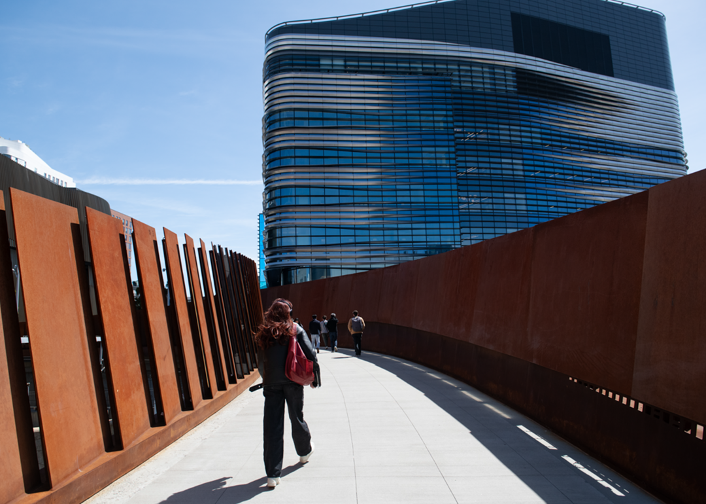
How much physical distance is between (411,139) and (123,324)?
177 ft

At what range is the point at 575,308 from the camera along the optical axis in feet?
17.3

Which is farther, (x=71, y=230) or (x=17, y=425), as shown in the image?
(x=71, y=230)

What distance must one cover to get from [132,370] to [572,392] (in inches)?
179

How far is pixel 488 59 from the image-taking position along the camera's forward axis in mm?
62750

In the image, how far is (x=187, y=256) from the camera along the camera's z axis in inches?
295

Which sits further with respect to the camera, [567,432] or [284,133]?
[284,133]

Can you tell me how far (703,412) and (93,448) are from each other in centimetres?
458

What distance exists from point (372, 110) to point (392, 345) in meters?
44.5

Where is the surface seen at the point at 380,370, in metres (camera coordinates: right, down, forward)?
(0.64, 2.78, 11.55)

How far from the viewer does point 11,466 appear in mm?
3199

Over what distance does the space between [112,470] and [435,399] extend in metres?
4.87

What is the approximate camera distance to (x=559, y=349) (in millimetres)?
5449

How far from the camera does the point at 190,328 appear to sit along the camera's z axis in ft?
23.0

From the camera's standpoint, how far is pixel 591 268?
5012 mm

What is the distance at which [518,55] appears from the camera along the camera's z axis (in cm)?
6450

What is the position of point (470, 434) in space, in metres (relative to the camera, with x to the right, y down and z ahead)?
(1.35, 2.08, 5.60)

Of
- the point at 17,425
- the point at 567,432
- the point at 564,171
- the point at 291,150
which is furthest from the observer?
the point at 564,171

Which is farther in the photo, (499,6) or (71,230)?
(499,6)

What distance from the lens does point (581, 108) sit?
68.9 m

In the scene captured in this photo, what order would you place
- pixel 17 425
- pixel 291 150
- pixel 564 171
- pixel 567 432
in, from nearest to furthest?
pixel 17 425
pixel 567 432
pixel 291 150
pixel 564 171

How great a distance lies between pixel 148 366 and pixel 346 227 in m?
37.4

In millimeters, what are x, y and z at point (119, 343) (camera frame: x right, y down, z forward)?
(-2262, 885, 4762)
